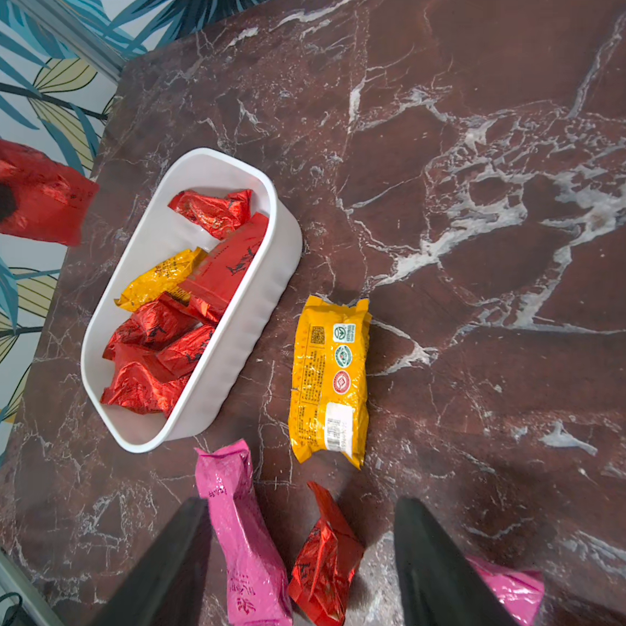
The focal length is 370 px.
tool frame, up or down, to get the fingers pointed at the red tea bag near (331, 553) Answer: down
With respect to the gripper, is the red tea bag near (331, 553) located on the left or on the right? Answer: right
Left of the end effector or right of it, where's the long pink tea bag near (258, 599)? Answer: left
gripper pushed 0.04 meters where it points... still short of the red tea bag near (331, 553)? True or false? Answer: True
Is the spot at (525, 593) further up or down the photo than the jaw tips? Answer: Down
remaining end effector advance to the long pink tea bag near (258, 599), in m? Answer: 0.081
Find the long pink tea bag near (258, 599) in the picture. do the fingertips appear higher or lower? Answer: Higher
